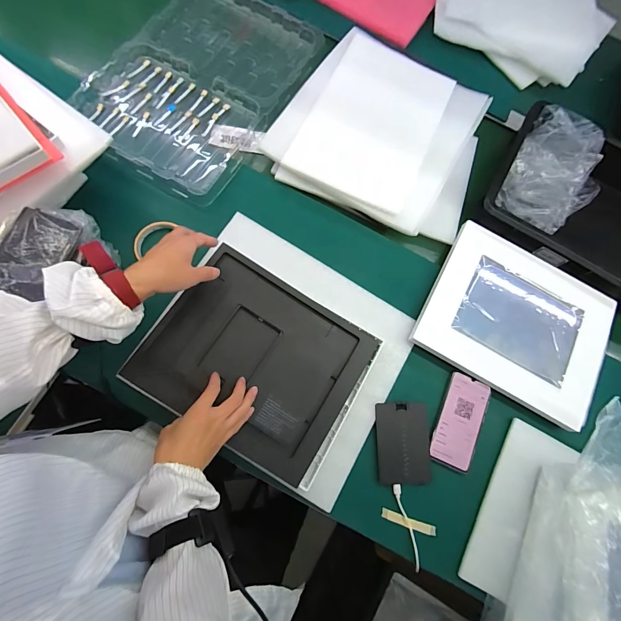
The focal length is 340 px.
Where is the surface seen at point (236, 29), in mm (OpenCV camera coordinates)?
(-164, -624, 743)

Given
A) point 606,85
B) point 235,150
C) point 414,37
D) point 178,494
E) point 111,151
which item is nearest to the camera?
point 178,494

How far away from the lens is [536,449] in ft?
1.746

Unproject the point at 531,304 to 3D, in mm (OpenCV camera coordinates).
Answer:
(381, -10, 579)

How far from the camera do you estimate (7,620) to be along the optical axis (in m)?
0.199

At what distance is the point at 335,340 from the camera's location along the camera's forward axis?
1.743 ft

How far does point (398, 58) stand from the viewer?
668 mm

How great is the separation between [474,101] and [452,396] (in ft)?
1.856

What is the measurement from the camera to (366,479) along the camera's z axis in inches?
20.28

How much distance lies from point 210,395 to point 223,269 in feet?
0.646

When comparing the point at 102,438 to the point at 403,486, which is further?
the point at 403,486

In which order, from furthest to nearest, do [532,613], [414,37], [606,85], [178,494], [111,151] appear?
[606,85] > [414,37] > [111,151] > [532,613] > [178,494]

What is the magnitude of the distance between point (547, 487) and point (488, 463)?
0.078m

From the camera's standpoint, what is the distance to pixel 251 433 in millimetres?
480

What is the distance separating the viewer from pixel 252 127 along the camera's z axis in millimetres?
643

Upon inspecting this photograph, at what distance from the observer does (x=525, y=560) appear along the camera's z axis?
451 millimetres

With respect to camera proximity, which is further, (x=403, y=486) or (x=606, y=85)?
(x=606, y=85)

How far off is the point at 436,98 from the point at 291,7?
1.233 feet

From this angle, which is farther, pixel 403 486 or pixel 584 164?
pixel 584 164

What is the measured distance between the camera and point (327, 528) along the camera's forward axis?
1.137m

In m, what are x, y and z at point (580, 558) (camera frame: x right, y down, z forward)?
(0.342, 0.314, 0.425)

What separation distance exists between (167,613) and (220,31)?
95.8 cm

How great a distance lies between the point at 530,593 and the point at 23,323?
65.0 centimetres
